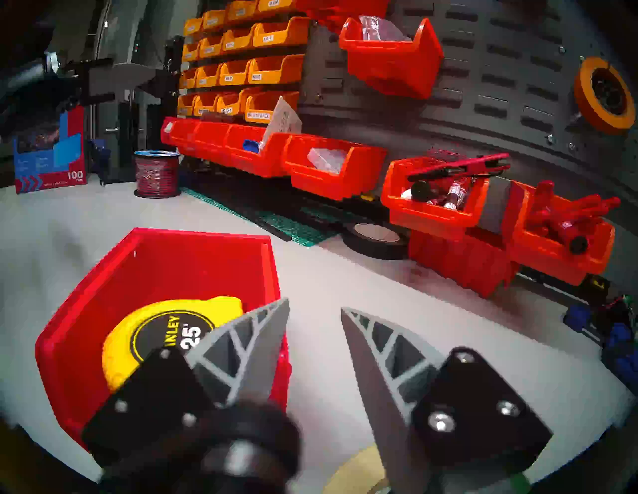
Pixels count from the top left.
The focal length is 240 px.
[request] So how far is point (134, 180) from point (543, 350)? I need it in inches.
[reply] 32.3 inches
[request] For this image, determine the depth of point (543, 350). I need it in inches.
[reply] 8.6 inches
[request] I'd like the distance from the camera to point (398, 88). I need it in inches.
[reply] 12.7 inches
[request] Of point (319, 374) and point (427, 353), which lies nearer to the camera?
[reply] Point (427, 353)
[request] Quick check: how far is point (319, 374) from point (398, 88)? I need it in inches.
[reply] 14.7 inches
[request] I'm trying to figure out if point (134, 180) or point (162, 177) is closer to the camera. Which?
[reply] Point (162, 177)
